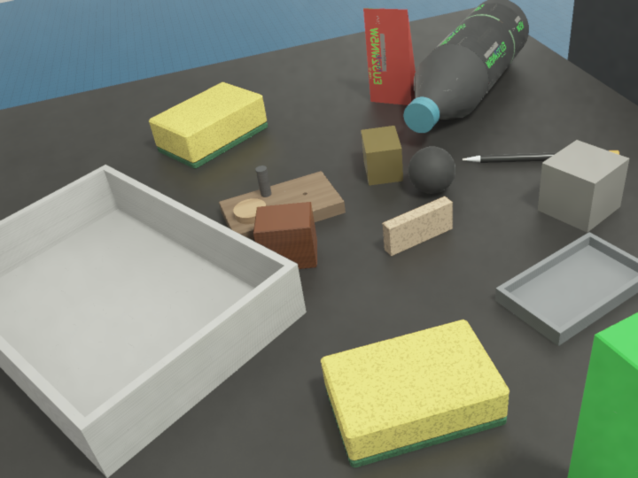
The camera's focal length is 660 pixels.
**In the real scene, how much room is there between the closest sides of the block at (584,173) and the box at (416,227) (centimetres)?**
7 centimeters

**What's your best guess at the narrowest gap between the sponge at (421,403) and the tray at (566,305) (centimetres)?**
5 centimeters

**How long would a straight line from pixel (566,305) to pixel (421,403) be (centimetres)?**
14 centimeters

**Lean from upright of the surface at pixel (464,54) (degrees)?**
65 deg

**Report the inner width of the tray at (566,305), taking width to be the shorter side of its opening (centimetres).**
5 centimeters

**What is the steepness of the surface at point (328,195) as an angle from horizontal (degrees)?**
0 deg

